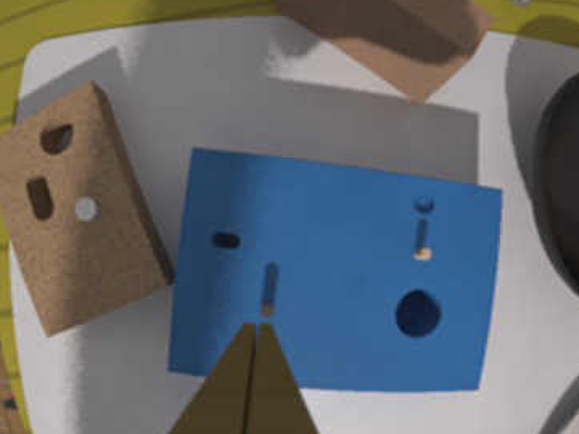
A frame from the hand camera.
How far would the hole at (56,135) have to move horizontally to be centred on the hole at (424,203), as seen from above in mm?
about 175 millimeters
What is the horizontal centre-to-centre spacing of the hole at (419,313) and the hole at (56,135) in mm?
about 187 millimeters
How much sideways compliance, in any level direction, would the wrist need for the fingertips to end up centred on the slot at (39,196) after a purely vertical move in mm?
about 118 millimeters
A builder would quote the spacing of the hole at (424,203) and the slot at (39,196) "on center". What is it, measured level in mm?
about 178 millimeters
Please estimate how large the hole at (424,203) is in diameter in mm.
about 10 millimeters
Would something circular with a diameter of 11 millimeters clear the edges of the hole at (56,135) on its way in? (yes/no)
yes
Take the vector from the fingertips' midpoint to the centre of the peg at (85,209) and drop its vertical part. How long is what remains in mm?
about 87 millimeters
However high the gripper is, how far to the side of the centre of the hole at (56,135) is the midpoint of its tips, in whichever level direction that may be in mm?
about 126 millimeters
